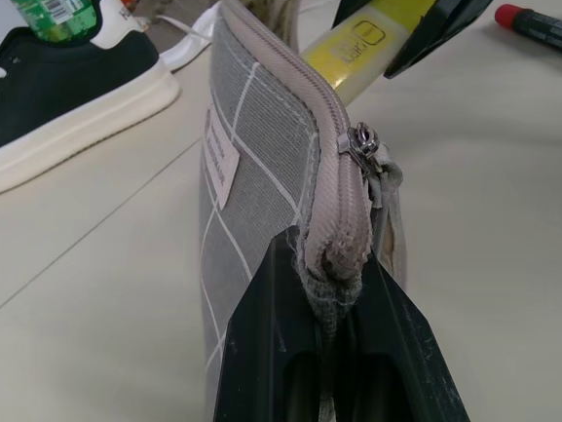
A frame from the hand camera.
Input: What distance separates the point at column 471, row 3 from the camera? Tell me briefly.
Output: Close to 5.6 in.
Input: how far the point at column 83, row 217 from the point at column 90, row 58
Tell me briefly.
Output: roughly 6.1 in
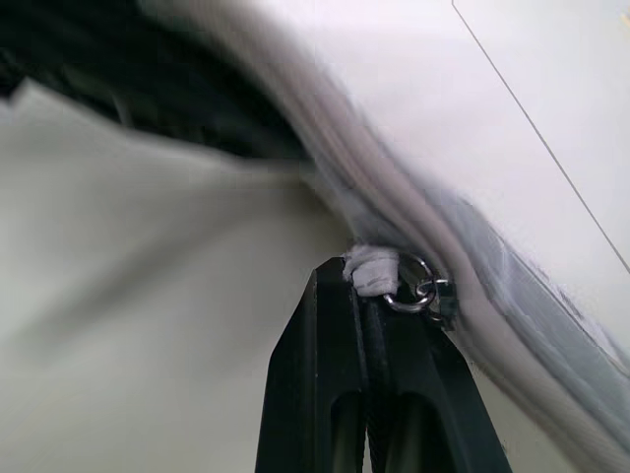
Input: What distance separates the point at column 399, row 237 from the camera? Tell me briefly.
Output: Close to 3.0 in.
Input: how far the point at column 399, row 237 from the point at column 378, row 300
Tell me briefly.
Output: roughly 0.6 in
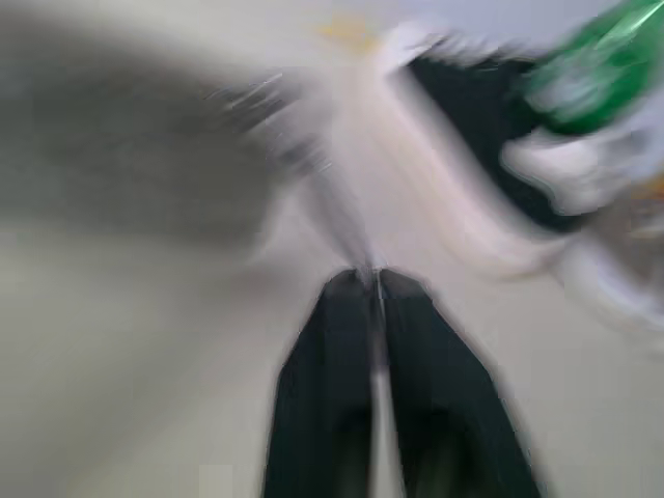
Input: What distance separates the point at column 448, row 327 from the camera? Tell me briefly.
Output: Close to 2.8 in.
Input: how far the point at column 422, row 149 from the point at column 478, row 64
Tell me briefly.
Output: roughly 2.9 in
